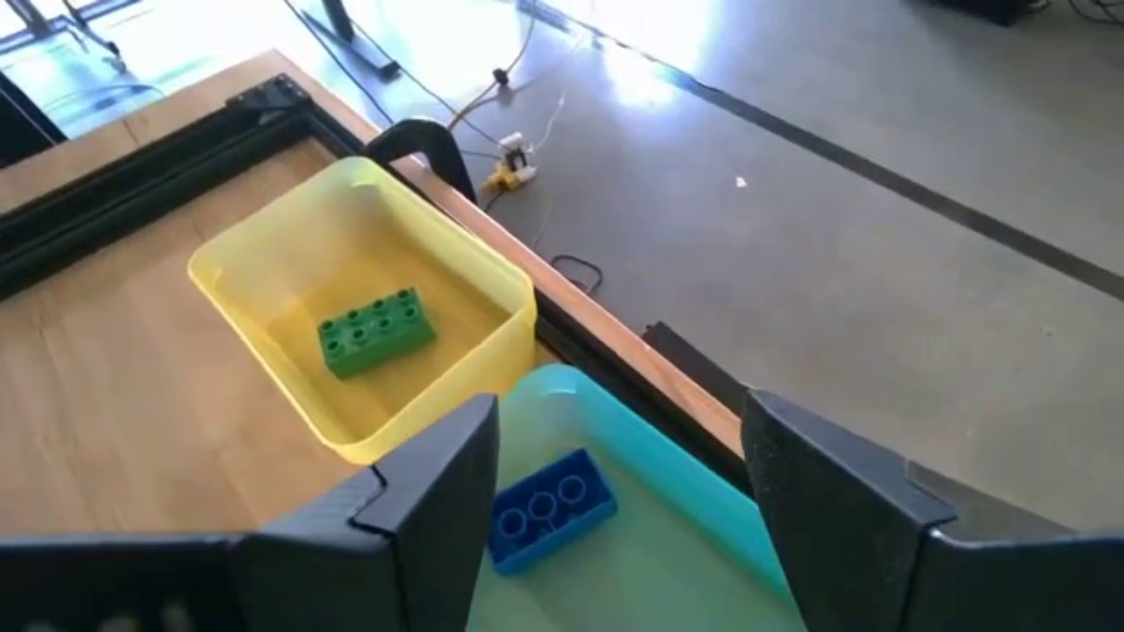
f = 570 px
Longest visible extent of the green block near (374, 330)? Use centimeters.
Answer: About 6.3 centimeters.
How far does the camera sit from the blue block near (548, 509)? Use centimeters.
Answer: About 27.6 centimeters.
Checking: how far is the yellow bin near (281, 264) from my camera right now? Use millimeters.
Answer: About 380 millimeters.
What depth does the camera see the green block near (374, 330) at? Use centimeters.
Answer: About 34.8 centimeters.
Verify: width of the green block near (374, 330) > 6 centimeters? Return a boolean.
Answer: False
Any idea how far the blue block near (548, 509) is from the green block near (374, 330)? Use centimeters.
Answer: About 15.7 centimeters.
